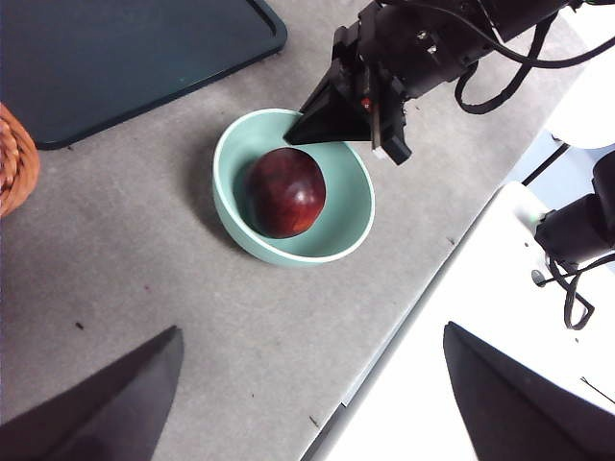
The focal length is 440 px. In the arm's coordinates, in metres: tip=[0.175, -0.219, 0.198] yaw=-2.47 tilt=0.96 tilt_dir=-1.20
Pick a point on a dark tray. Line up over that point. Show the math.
Dark tray: pixel (115, 67)
Where the gripper would land: (202, 421)
Error right in the picture ≈ -0.100 m
Error up in the picture ≈ 0.242 m
Picture right, in the arm's axes = (cos(yaw), sin(yaw)) = (cos(-2.47), sin(-2.47)) = (-0.783, -0.622)
Picture up, in the arm's axes = (-sin(yaw), cos(yaw)) = (0.622, -0.783)
Move = error right × picture right + error up × picture up = -0.100 × (-0.783, -0.622) + 0.242 × (0.622, -0.783) = (0.229, -0.127) m
Goal = tip + move = (0.175, -0.219) + (0.229, -0.127) = (0.404, -0.346) m
Length of the move = √(0.229² + (-0.127)²) = 0.262 m
Lined up before moving (within 0.02 m)? 0.262 ≥ 0.02, so no
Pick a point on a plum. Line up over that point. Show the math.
Plum: pixel (283, 192)
Where the gripper would land: (202, 421)
Error right in the picture ≈ 0.026 m
Error up in the picture ≈ 0.136 m
Picture right, in the arm's axes = (cos(yaw), sin(yaw)) = (cos(-2.47), sin(-2.47)) = (-0.783, -0.622)
Picture up, in the arm's axes = (-sin(yaw), cos(yaw)) = (0.622, -0.783)
Move = error right × picture right + error up × picture up = 0.026 × (-0.783, -0.622) + 0.136 × (0.622, -0.783) = (0.064, -0.123) m
Goal = tip + move = (0.175, -0.219) + (0.064, -0.123) = (0.239, -0.342) m
Length of the move = √(0.064² + (-0.123)²) = 0.139 m
Lined up before moving (within 0.02 m)? 0.139 ≥ 0.02, so no
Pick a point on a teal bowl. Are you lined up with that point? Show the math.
Teal bowl: pixel (348, 206)
Where the gripper would land: (202, 421)
Error right in the picture ≈ 0.087 m
Error up in the picture ≈ 0.154 m
Picture right, in the arm's axes = (cos(yaw), sin(yaw)) = (cos(-2.47), sin(-2.47)) = (-0.783, -0.622)
Picture up, in the arm's axes = (-sin(yaw), cos(yaw)) = (0.622, -0.783)
Move = error right × picture right + error up × picture up = 0.087 × (-0.783, -0.622) + 0.154 × (0.622, -0.783) = (0.028, -0.175) m
Goal = tip + move = (0.175, -0.219) + (0.028, -0.175) = (0.203, -0.394) m
Length of the move = √(0.028² + (-0.175)²) = 0.177 m
Lined up (within 0.02 m)? 0.177 ≥ 0.02, so no
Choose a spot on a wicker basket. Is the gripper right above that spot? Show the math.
Wicker basket: pixel (12, 158)
Where the gripper would land: (202, 421)
Error right in the picture ≈ -0.120 m
Error up in the picture ≈ 0.106 m
Picture right, in the arm's axes = (cos(yaw), sin(yaw)) = (cos(-2.47), sin(-2.47)) = (-0.783, -0.622)
Picture up, in the arm's axes = (-sin(yaw), cos(yaw)) = (0.622, -0.783)
Move = error right × picture right + error up × picture up = -0.120 × (-0.783, -0.622) + 0.106 × (0.622, -0.783) = (0.160, -0.008) m
Goal = tip + move = (0.175, -0.219) + (0.160, -0.008) = (0.335, -0.227) m
Length of the move = √(0.160² + (-0.008)²) = 0.160 m
Lined up (within 0.02 m)? 0.160 ≥ 0.02, so no
